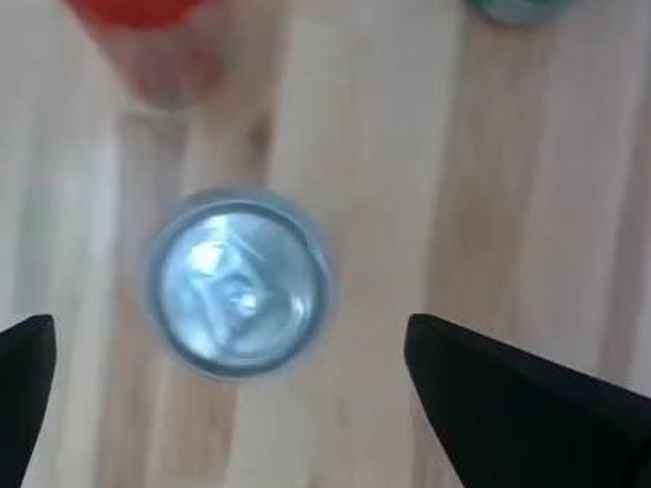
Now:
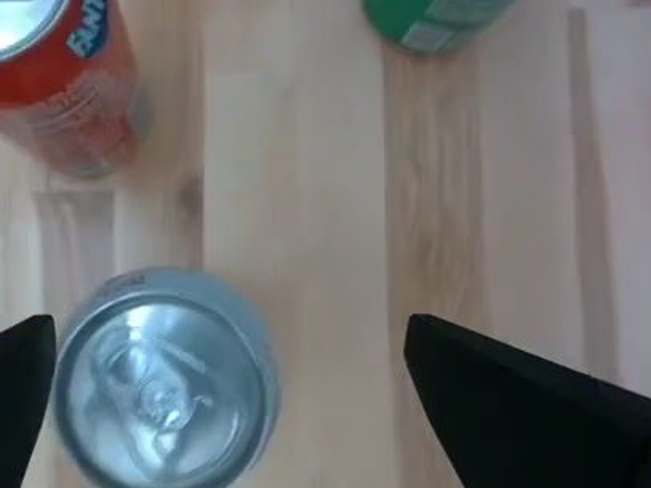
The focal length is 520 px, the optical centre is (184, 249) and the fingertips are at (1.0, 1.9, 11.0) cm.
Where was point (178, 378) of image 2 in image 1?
[255, 275]
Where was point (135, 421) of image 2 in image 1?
[211, 308]
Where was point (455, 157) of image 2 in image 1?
[516, 129]
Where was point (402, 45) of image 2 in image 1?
[485, 14]
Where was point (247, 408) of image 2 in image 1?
[307, 307]
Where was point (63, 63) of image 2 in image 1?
out of view
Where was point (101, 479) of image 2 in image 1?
[178, 345]
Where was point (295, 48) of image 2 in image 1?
[380, 4]
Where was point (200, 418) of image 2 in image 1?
[268, 310]
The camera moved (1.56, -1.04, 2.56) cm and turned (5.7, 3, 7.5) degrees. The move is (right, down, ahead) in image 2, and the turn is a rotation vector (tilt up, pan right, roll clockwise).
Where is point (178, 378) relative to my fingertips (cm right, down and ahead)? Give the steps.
Same point in image 1: (255, 275)
Lens distortion: small
Corrected for the turn = (255, 275) rotated by (-5.7, -3, -7.5) degrees = (234, 319)
Disparity in y = 319 − 378 = -59 px
Pixels from centre = 319 − 249 = 70 px
Depth = (focal length × move down − pixels from centre × move ahead) / disparity = (520 × (-1.04) − 70 × 2.56) / (-59) = (-540.8 − 179.2) / (-59) = -720 / (-59) = 12.2 cm
Right of the camera = (x − centre x) × depth / focal length = (178 − 184) × 12.2 / 520 = -0.1 cm
Down from the camera = (y − centre y) × depth / focal length = (378 − 249) × 12.2 / 520 = 3.0 cm
From the fingertips = (right, down, depth) − fingertips = (-0.1, 3.0, 12.2) − (1.0, 1.9, 11.0) = (-1.1, 1.1, 1.2) cm
Between the fingers? maybe
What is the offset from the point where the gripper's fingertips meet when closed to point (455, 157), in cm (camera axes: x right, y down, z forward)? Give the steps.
Same point in image 1: (516, 129)
Lens distortion: small, but there's too little parallax to triangulate reliably
Depth by eye ≈ 24.9 cm
Right of the camera ≈ 13.1 cm
Down from the camera ≈ -4.5 cm
From the fingertips = (right, down, depth) − fingertips = (13.1, -4.5, 24.9) − (1.0, 1.9, 11.0) = (12.1, -6.4, 13.9) cm
Between the fingers? no
